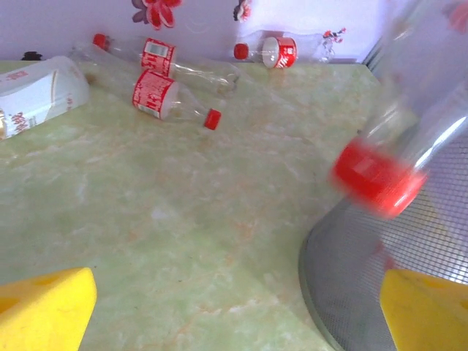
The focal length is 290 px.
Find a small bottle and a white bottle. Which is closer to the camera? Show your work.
Small bottle: pixel (281, 51), depth ≈ 58.0 cm
White bottle: pixel (36, 95), depth ≈ 34.9 cm
Compare the depths: 34.9 < 58.0
Answer: white bottle
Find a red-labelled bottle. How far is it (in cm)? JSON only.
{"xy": [171, 102], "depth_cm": 42.5}
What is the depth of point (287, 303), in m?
0.353
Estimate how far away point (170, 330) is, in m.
0.301
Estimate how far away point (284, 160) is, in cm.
48.7
